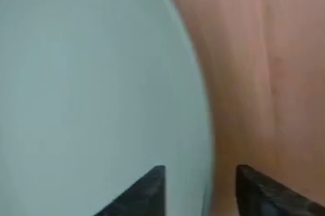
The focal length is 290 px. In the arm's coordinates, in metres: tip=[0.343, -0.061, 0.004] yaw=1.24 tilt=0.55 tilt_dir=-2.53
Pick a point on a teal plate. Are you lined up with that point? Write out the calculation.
Teal plate: at (58, 103)
Going straight down, the gripper lands at: (207, 179)
Offset right in the picture ≈ -0.084 m
Offset up in the picture ≈ 0.033 m
Picture right, in the arm's axes = (cos(yaw), sin(yaw)) = (cos(1.24), sin(1.24)) = (0.325, 0.946)
Picture up, in the arm's axes = (-sin(yaw), cos(yaw)) = (-0.946, 0.325)
Move = offset right × picture right + offset up × picture up = -0.084 × (0.325, 0.946) + 0.033 × (-0.946, 0.325) = (-0.059, -0.069) m
New position = tip + move = (0.343, -0.061) + (-0.059, -0.069) = (0.284, -0.130) m
Distance to move = √((-0.059)² + (-0.069)²) = 0.091 m
Lined up (within 0.02 m)? 0.091 ≥ 0.02, so no
